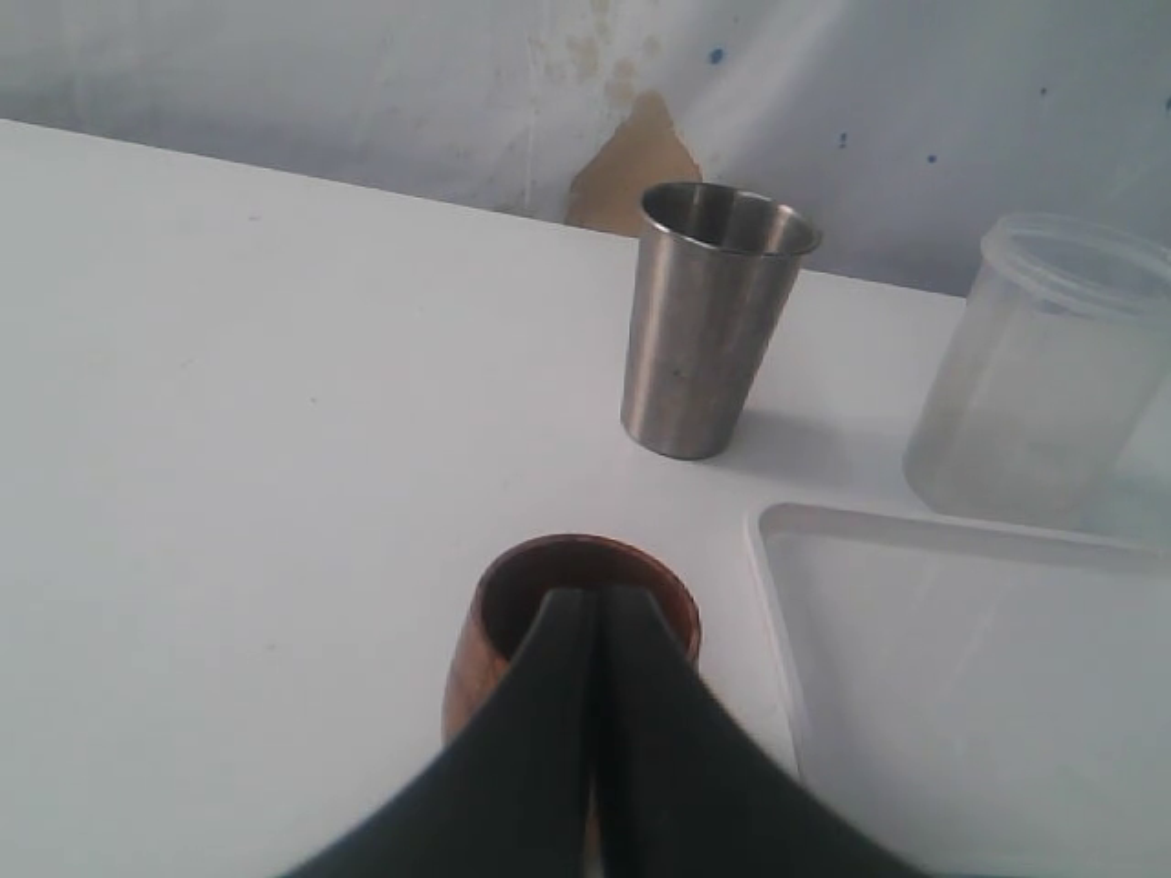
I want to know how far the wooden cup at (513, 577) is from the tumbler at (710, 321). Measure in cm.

I get 18.5 cm.

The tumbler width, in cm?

Best guess: 7.0 cm.

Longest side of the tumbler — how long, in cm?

It's 14.1 cm long.

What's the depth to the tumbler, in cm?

Looks like 41.8 cm.

